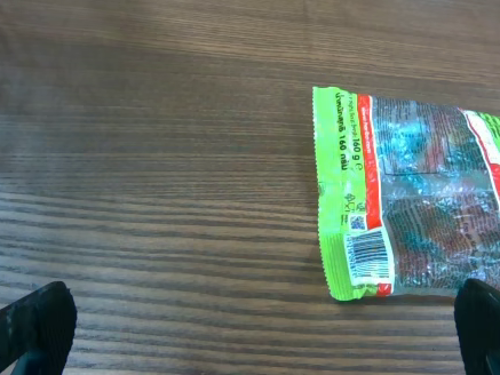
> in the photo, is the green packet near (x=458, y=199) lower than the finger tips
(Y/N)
N
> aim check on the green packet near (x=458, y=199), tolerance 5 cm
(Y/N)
N
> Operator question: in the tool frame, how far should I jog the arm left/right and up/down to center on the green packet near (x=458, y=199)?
right: 10.9 cm, then down: 3.6 cm
